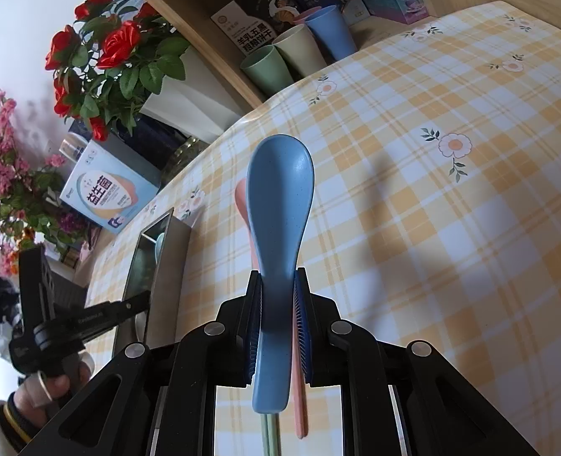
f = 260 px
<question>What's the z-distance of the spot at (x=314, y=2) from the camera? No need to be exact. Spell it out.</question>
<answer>Forty-four centimetres.</answer>
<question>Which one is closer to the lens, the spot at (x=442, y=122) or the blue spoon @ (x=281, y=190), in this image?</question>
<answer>The blue spoon @ (x=281, y=190).</answer>
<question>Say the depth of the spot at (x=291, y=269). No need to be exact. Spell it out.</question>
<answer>Twelve centimetres.</answer>
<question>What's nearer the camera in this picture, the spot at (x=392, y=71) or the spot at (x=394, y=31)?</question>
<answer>The spot at (x=392, y=71).</answer>
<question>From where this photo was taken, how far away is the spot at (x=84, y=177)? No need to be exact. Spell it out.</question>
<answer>Fifty-four centimetres.</answer>
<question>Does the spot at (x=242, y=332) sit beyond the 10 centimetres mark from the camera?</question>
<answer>No.</answer>
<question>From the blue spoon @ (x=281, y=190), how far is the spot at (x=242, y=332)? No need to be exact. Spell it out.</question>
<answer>Eight centimetres.</answer>
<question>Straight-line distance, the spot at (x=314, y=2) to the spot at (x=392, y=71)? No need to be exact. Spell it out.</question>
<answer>Thirty-eight centimetres.</answer>
